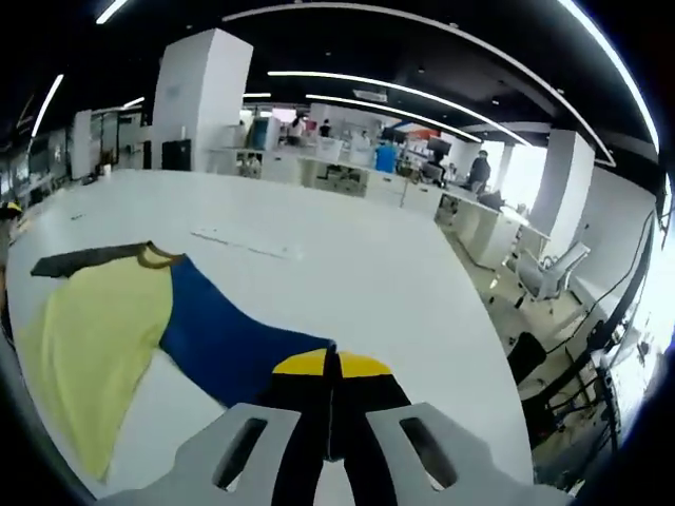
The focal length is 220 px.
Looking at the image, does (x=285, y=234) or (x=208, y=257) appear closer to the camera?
(x=208, y=257)

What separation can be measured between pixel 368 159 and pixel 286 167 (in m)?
0.895

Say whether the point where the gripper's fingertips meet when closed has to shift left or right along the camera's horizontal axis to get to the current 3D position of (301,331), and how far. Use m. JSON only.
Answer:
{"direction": "left", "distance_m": 0.057}

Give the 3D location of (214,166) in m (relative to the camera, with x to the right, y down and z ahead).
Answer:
(-1.703, -1.275, 2.731)

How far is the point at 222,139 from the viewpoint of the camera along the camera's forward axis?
229.4cm

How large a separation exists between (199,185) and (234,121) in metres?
2.730

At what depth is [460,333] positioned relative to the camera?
1.117ft

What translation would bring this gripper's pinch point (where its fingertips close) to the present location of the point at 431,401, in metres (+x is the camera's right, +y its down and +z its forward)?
(0.118, 0.136, 0.096)

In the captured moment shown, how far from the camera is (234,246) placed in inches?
18.66

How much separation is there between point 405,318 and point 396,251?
0.257 metres

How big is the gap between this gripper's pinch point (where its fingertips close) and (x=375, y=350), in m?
0.194

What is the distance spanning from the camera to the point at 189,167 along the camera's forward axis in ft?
7.532

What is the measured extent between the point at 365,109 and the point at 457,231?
15.649ft

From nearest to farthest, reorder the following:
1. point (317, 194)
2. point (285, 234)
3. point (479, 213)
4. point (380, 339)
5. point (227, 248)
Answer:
point (380, 339) < point (227, 248) < point (285, 234) < point (317, 194) < point (479, 213)

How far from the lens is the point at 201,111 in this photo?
2.053 meters

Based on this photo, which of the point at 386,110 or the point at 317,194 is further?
the point at 386,110

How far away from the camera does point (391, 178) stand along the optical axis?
6.917 feet

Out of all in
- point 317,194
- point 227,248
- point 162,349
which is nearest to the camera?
point 162,349

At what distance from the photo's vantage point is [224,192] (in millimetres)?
783

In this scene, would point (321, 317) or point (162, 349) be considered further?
point (321, 317)

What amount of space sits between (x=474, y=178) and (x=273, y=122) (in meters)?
3.593

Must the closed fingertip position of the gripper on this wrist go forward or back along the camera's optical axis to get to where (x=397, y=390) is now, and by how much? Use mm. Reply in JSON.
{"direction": "back", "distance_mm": 57}

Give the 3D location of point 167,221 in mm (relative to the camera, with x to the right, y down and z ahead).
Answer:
(-478, -93, 513)

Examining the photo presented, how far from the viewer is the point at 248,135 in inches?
87.75

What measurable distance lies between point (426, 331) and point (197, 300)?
1.252 feet

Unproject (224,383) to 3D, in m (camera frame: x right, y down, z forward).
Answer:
(-0.127, 0.151, 0.208)

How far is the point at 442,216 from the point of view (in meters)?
3.875
